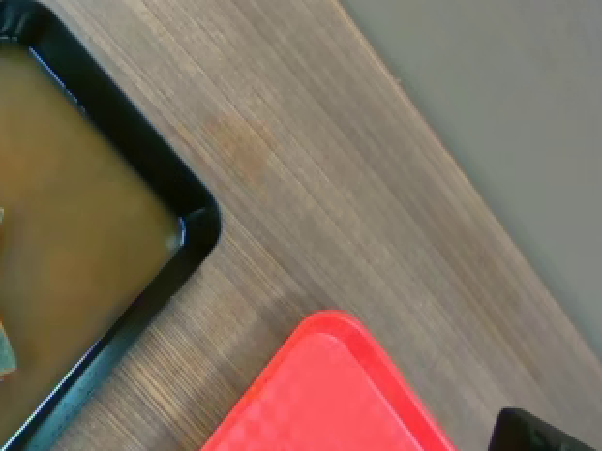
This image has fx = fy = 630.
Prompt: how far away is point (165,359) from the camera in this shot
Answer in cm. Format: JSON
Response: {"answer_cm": 37.9}

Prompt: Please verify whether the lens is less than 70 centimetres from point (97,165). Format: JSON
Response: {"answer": true}

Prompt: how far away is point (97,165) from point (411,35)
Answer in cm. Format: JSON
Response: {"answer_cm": 32.4}

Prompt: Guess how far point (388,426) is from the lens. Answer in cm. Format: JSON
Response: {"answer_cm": 48.3}

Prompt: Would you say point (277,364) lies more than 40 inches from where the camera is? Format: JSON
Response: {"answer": false}

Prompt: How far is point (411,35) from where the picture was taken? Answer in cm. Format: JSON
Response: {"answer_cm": 57.6}

